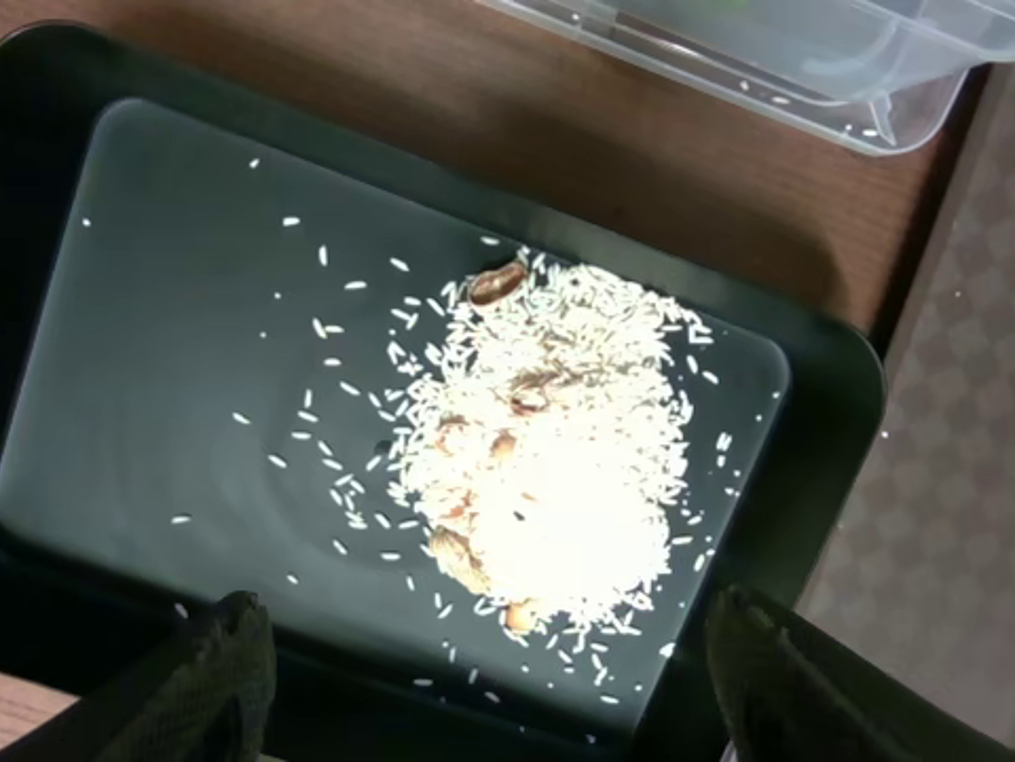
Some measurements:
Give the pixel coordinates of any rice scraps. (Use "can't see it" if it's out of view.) (544, 477)
